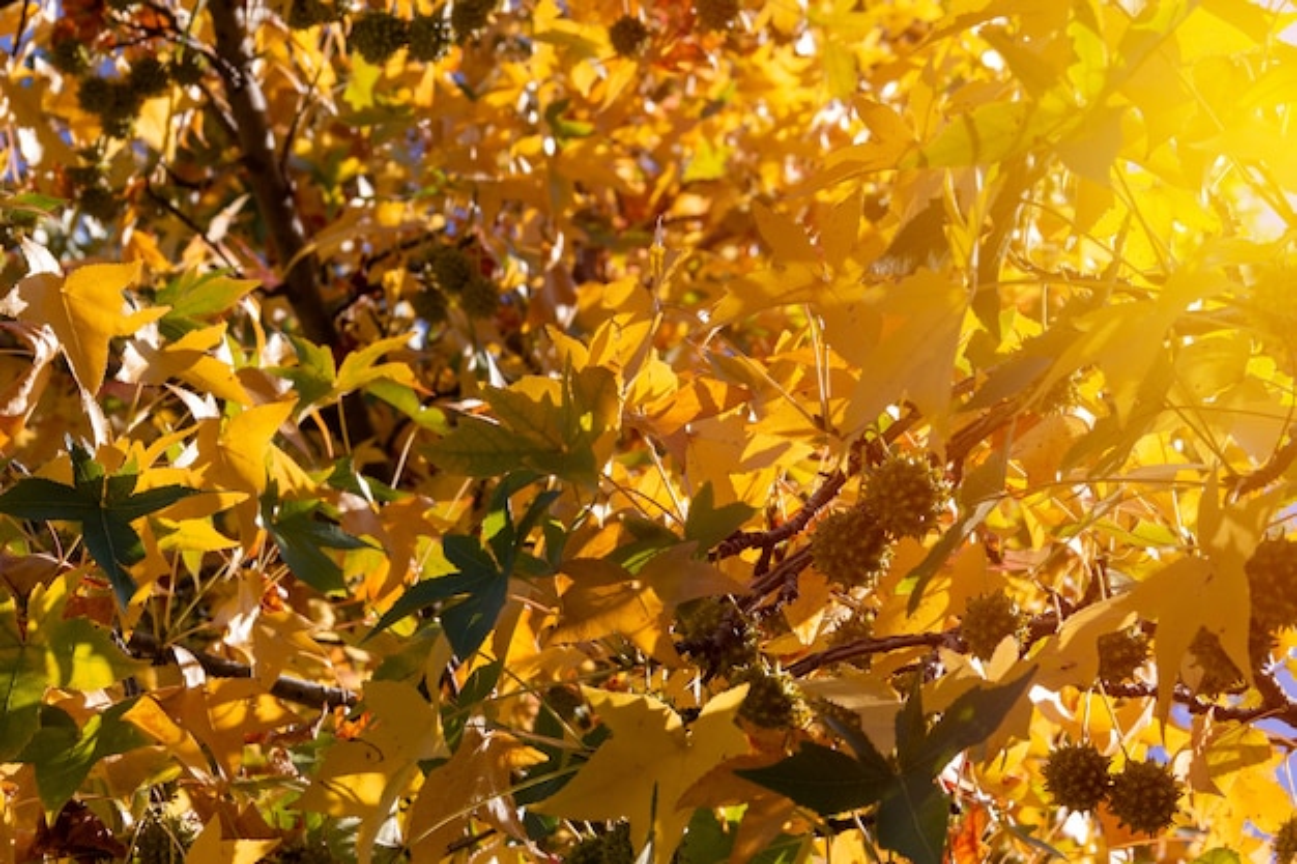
Query: Which of these two is further from the camera: the orange leaf at (85, 313), the sweetgum leaf at (825, 780)?
a. the sweetgum leaf
b. the orange leaf
Result: b.
Query: With the gripper opened to 5cm, will the spiky seed pod at (906, 494) fit between the fingers?
a. Yes
b. No
Result: a.
Query: Report the depth value at the spiky seed pod at (906, 494).
a. 32.0cm
b. 67.4cm
c. 46.4cm
d. 97.8cm
Result: d.
Query: Do you think the green leaf at (537, 429) or the thin twig at (245, 670) is closer to the camera?
a. the green leaf
b. the thin twig
Result: a.
